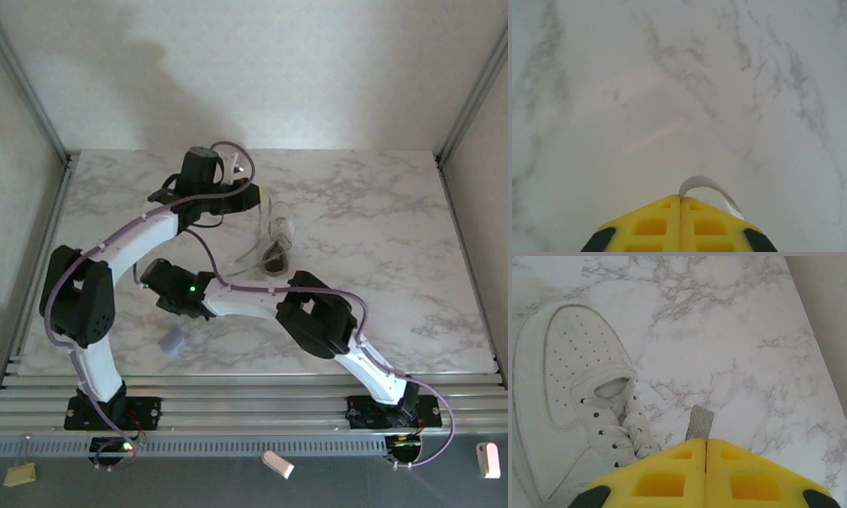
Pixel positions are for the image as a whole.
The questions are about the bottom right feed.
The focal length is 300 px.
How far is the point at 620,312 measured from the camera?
327 millimetres

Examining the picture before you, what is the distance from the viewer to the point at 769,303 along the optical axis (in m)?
0.514

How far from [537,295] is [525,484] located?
6.28 inches

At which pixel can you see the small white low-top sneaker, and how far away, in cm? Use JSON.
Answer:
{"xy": [566, 387], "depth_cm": 22.4}

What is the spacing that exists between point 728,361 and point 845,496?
35.3 centimetres

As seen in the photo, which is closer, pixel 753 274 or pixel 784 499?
pixel 784 499

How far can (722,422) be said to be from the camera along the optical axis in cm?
38.6

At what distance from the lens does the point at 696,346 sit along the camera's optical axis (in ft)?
1.267

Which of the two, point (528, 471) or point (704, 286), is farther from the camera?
point (704, 286)

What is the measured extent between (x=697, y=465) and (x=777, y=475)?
0.019 meters

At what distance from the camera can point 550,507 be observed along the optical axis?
220mm

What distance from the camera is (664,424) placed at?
333 mm

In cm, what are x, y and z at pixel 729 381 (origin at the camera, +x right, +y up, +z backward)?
(7.0, 0.1, -41.0)

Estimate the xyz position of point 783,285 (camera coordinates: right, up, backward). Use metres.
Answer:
(0.200, 0.185, -0.557)

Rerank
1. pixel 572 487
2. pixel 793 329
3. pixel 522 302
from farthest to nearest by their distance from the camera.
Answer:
pixel 793 329 > pixel 522 302 > pixel 572 487

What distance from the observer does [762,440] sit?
0.425 m

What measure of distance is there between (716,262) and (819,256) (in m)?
0.286

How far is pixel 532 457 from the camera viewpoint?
224mm
